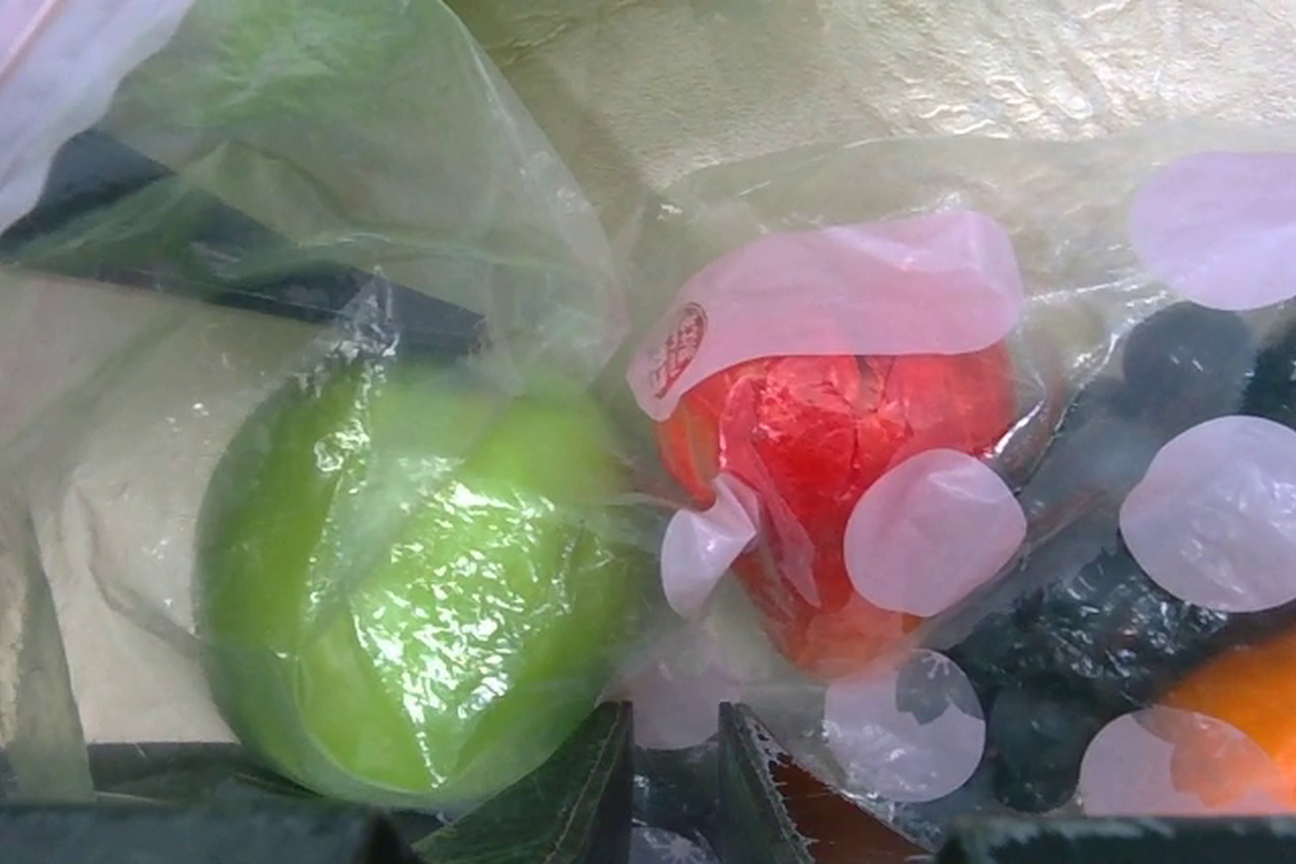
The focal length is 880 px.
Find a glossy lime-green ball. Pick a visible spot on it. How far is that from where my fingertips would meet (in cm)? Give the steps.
Where the fingertips would meet: pixel (668, 715), depth ≈ 14.6 cm
Glossy lime-green ball: pixel (424, 572), depth ≈ 12.9 cm
Ahead = object depth − fingertip depth = 12.9 − 14.6 = -1.7 cm
Right of the fingertips ≈ -3.6 cm
Down from the fingertips ≈ -2.5 cm
Total distance = √(ahead² + right² + down²) = √((-1.7)² + (-3.6)² + (-2.5)²) = 4.7 cm
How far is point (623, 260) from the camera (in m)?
0.182
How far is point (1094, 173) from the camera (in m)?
0.161
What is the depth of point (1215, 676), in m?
0.114
